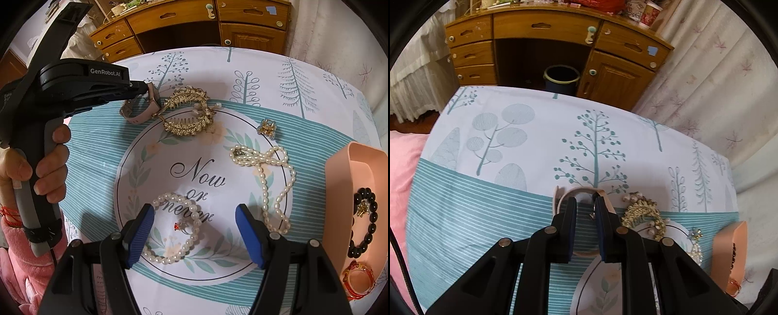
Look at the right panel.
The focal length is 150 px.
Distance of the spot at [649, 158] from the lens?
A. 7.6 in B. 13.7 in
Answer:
A
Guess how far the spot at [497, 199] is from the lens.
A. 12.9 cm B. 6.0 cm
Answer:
A
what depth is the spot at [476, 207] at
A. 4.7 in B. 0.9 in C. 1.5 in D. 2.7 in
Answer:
A
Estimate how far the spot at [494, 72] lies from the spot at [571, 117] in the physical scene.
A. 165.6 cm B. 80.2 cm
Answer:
B
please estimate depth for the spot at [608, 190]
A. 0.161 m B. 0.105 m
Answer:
A
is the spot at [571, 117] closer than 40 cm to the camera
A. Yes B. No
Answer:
A
